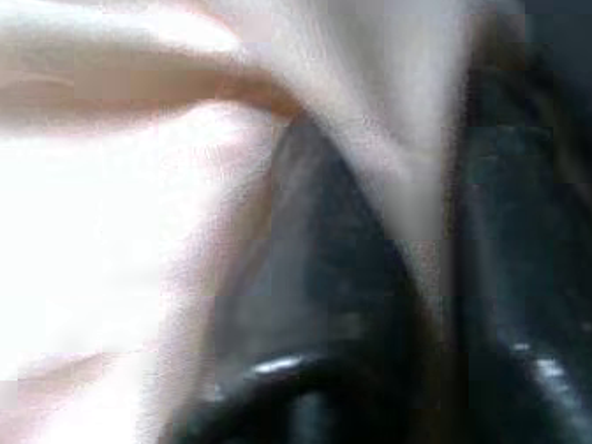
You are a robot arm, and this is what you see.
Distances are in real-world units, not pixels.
| point (466, 349) / point (453, 332) distance | 0.2 cm |
| depth reading for point (429, 259) | 5.9 cm |
| point (362, 240) range from camera | 5.7 cm |
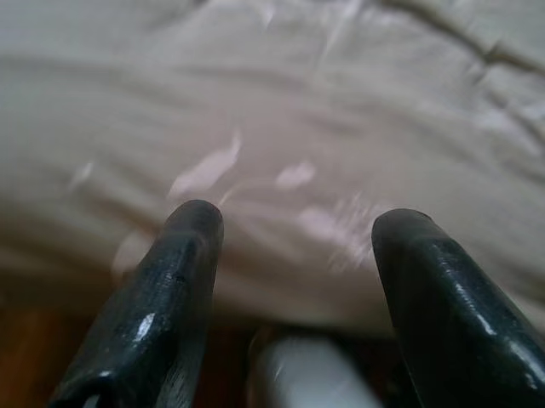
| point (226, 38) / point (157, 252) distance | 26.3 cm |
| depth reading for point (232, 215) | 23.6 cm |
| point (472, 99) range from camera | 29.3 cm |
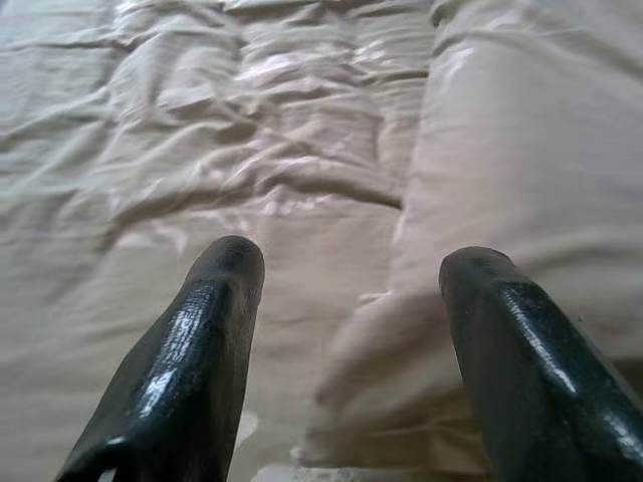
| point (532, 334) / point (253, 53) distance | 48.3 cm |
| depth reading for point (50, 299) | 29.4 cm |
| point (334, 402) range from camera | 23.0 cm |
